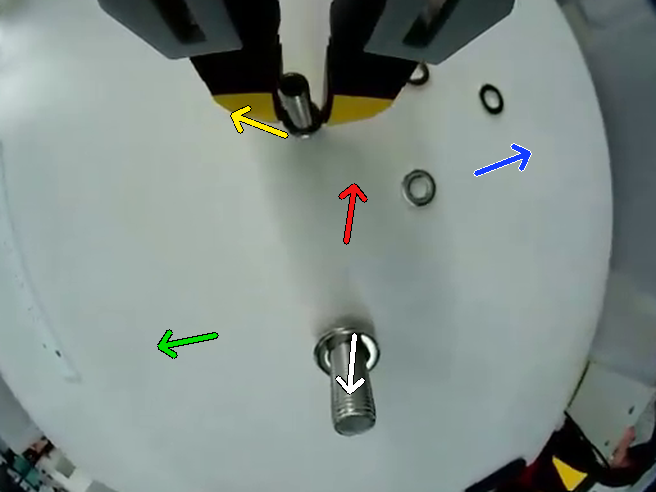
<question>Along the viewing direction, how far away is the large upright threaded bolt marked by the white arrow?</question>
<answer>10.7 centimeters.</answer>
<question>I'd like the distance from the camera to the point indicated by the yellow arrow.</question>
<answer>12.3 centimeters.</answer>
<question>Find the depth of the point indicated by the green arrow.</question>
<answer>16.1 centimeters.</answer>
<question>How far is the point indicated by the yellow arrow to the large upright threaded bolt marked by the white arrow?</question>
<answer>14.4 centimeters.</answer>
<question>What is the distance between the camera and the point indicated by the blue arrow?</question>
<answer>13.0 centimeters.</answer>
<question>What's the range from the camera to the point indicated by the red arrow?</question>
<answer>13.5 centimeters.</answer>
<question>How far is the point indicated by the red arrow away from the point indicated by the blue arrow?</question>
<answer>11.7 centimeters.</answer>
